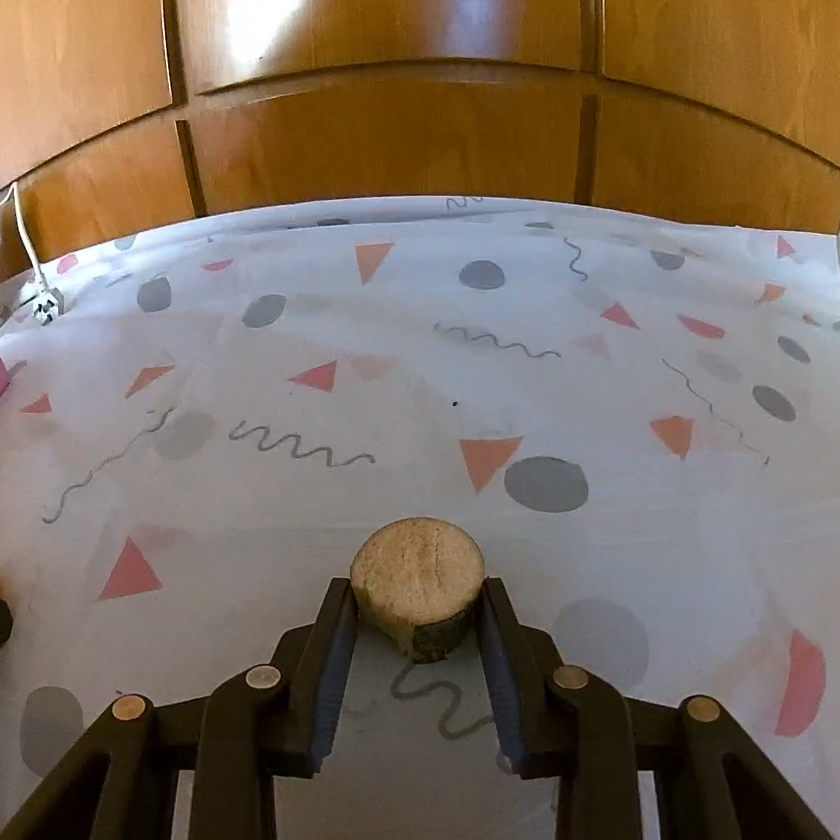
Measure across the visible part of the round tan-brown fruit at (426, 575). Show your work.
Physical size ~ 3.2 cm
Edges: (380, 629), (465, 532)
Size in pixels = sqrt((465 - 380)**2 + (629 - 532)**2) = 129 px
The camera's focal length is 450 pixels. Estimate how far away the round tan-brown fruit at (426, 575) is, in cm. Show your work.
Depth = focal length * physical size / size in pixels = 450 * 3.2 / 129 = 11.2 cm
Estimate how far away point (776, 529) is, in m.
0.135
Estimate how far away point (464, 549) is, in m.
0.112
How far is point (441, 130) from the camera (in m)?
0.326
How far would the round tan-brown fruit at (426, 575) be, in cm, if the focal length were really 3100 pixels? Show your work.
Depth = focal length * physical size / size in pixels = 3100 * 3.2 / 129 = 76.9 cm
